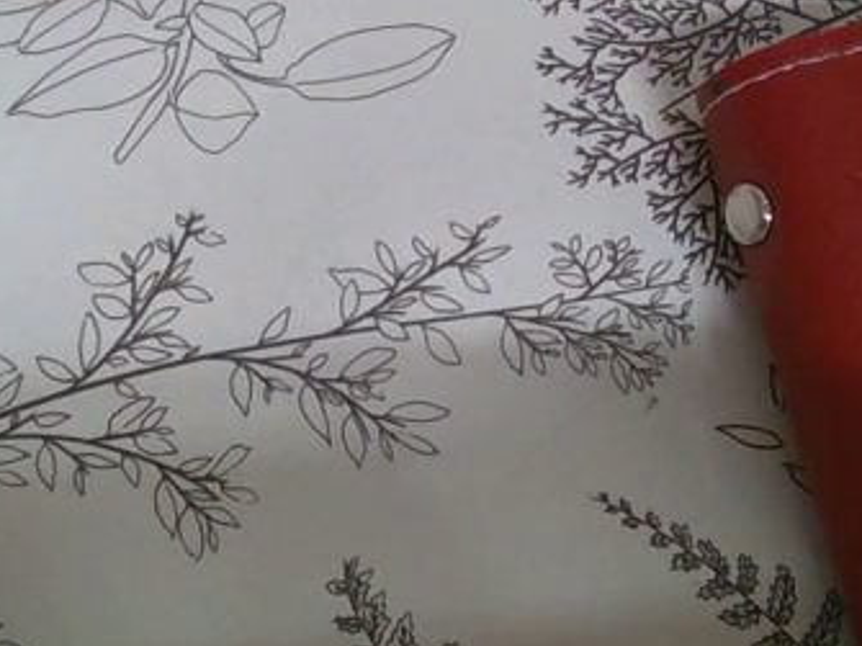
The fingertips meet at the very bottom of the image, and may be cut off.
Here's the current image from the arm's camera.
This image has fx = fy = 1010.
The forward distance from the fingertips along the gripper's pointing direction to the little silver snap is 1.2 inches.
In the wrist camera view, aligning the jaws with the little silver snap takes a move of 1.4 inches right and 1.2 inches up.
